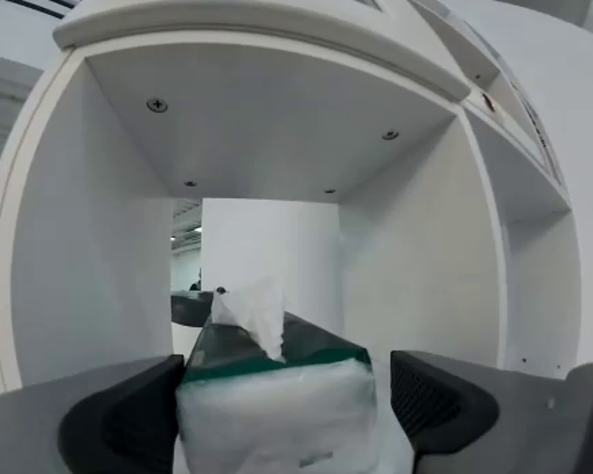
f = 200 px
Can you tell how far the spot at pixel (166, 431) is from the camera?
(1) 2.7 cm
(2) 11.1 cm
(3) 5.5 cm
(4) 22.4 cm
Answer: 3
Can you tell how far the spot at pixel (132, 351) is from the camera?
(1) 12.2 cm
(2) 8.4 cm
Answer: 1
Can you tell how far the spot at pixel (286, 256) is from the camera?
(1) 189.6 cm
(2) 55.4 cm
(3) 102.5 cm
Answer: 3
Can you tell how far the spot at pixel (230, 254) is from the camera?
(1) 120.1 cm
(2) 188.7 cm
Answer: 1
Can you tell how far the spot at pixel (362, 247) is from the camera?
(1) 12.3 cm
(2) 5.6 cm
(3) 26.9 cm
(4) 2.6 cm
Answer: 3
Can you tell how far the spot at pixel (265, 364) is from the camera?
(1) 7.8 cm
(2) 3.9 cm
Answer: 1
